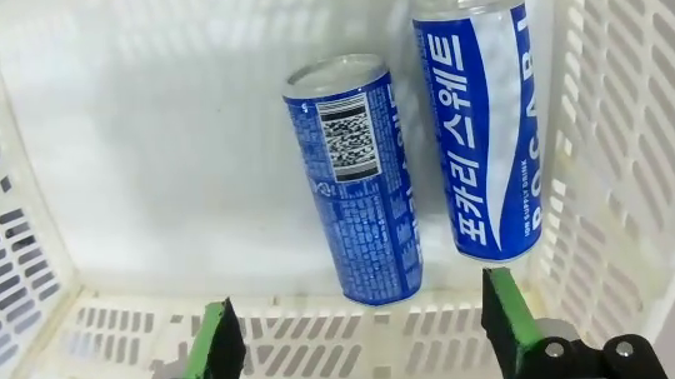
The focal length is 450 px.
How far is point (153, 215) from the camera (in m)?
0.291
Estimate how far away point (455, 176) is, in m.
0.216
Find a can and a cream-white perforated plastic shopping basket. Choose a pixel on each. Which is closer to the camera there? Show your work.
Can: pixel (343, 110), depth ≈ 19.1 cm
Cream-white perforated plastic shopping basket: pixel (126, 190), depth ≈ 28.3 cm
Depths: 19.1 < 28.3
Closer to the camera: can
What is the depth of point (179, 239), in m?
0.298
